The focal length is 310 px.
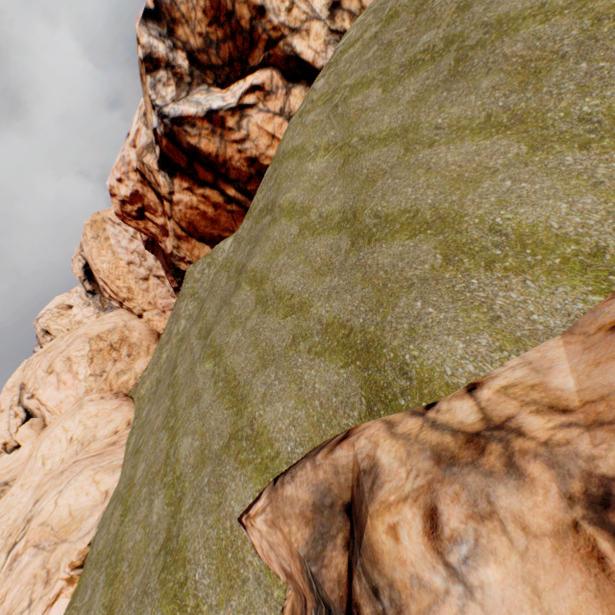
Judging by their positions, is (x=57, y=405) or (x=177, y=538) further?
(x=57, y=405)

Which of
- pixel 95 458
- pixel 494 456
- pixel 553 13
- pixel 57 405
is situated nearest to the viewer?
pixel 494 456

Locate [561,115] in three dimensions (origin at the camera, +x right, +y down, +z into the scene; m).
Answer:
(5.19, -3.91, 6.27)

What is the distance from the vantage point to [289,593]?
5.03 meters

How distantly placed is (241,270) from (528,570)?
43.4 feet

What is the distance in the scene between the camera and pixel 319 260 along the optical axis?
30.9 feet

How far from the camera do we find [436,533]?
2754 mm

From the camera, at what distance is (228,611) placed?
18.1 ft

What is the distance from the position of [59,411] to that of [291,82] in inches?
1468

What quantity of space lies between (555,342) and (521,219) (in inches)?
93.4

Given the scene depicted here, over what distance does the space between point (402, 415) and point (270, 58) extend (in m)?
20.8

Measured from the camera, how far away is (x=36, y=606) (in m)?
12.2

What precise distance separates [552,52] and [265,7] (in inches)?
654

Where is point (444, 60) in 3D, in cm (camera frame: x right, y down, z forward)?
(419, -758, 941)

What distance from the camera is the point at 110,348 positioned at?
3180 centimetres

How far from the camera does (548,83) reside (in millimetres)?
6656

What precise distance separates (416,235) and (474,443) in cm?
469

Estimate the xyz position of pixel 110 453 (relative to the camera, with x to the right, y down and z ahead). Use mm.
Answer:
(-12392, 9136, 19297)

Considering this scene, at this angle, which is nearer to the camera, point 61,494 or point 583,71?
point 583,71

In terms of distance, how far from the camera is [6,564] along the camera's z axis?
14.3 m

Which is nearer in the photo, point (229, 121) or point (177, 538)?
point (177, 538)

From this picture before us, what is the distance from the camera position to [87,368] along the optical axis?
30.7 m

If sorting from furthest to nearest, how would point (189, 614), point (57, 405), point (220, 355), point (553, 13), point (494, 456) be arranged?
point (57, 405), point (220, 355), point (553, 13), point (189, 614), point (494, 456)
